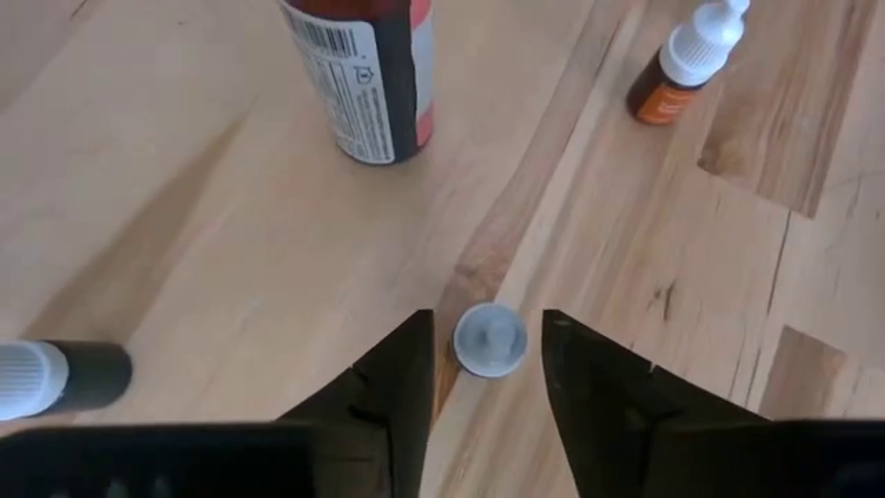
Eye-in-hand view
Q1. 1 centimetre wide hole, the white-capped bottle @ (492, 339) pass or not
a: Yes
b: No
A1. b

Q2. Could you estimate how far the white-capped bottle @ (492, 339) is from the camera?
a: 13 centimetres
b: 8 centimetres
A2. a

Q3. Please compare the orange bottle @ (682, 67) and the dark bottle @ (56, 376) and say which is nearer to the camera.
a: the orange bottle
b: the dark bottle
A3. b

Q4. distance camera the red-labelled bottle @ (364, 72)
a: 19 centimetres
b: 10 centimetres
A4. b

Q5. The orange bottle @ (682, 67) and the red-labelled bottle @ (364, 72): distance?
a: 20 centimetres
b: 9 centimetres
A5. b

